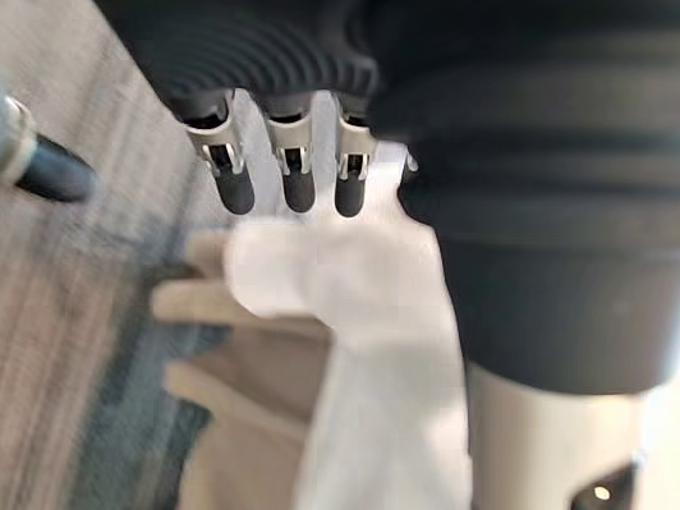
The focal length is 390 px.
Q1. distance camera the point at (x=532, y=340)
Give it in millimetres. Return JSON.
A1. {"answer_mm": 68}

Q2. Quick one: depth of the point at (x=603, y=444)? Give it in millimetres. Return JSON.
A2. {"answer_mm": 72}

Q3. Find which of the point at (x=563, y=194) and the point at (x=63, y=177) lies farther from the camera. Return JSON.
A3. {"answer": "point at (x=63, y=177)"}

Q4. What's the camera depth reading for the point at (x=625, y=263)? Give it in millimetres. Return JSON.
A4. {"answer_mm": 58}

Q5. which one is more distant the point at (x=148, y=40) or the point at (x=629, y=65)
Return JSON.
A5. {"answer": "point at (x=148, y=40)"}

